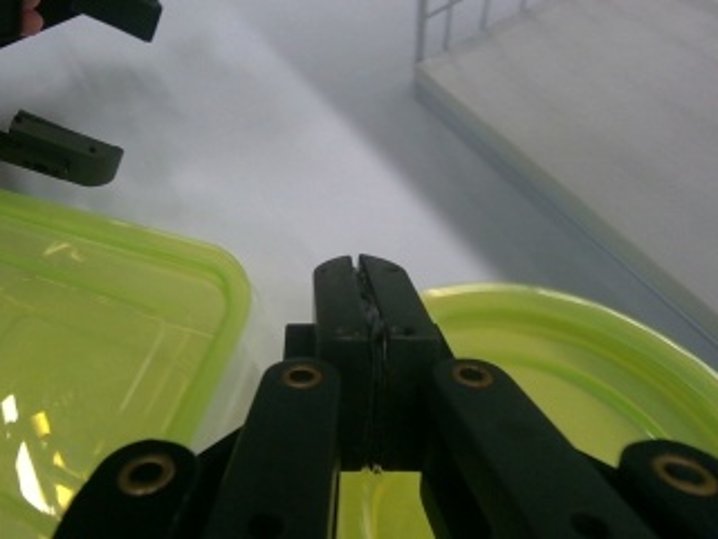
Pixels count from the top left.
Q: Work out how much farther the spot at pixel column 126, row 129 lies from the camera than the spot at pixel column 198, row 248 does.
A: 0.043 m
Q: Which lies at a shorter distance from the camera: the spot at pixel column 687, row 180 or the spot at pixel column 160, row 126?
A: the spot at pixel column 687, row 180
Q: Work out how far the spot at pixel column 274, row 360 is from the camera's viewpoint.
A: 0.185 m
